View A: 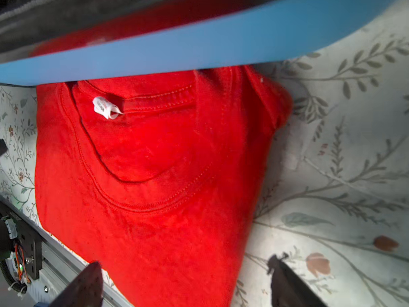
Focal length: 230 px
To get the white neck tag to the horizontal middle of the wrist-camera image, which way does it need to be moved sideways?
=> right
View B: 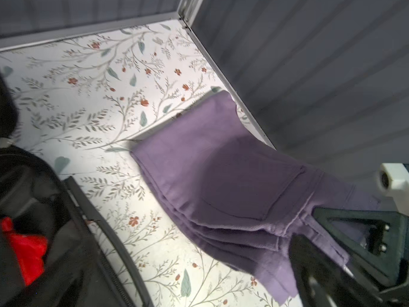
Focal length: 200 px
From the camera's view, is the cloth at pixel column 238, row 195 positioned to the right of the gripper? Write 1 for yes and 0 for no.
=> 1
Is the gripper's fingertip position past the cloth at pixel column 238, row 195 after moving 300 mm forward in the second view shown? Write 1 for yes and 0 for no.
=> 1
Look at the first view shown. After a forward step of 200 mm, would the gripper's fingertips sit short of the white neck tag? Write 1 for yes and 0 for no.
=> 0
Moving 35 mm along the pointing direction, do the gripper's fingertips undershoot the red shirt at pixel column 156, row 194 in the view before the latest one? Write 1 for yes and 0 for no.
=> 1
